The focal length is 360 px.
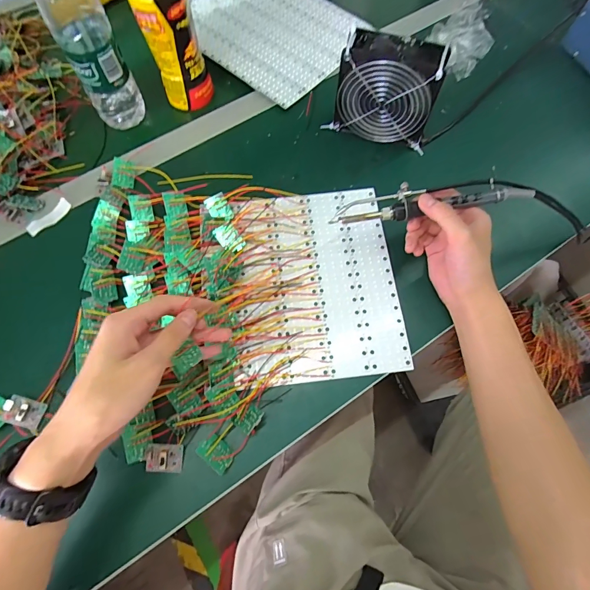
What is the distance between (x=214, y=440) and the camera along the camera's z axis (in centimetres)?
36.8

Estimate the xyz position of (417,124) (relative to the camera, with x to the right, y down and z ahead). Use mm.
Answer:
(157, -219, 469)

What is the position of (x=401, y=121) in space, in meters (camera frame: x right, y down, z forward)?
(0.138, -0.224, 0.470)

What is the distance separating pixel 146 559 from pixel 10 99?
1.067 metres

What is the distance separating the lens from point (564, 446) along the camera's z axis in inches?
12.56

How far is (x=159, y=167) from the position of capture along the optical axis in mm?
490

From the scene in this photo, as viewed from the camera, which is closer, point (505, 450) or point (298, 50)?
point (505, 450)

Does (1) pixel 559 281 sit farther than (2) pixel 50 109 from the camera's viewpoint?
Yes

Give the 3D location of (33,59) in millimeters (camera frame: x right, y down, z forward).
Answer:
(-411, -372, 575)

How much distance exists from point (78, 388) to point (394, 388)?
3.178 ft

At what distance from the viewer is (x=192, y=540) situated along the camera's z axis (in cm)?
97.0

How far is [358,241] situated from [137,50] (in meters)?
0.404

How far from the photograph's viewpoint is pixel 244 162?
505mm

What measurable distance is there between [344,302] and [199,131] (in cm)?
32.8

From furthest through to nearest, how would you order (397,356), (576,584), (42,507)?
(397,356)
(576,584)
(42,507)

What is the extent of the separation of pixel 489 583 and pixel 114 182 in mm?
689

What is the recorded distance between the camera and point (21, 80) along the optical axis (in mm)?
553

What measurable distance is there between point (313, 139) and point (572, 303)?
102.6 cm

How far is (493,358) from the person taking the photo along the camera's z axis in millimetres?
367

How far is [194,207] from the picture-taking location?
0.475m

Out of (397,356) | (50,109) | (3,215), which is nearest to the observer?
(397,356)

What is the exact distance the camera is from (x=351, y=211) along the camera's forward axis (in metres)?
0.472

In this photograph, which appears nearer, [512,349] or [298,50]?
[512,349]
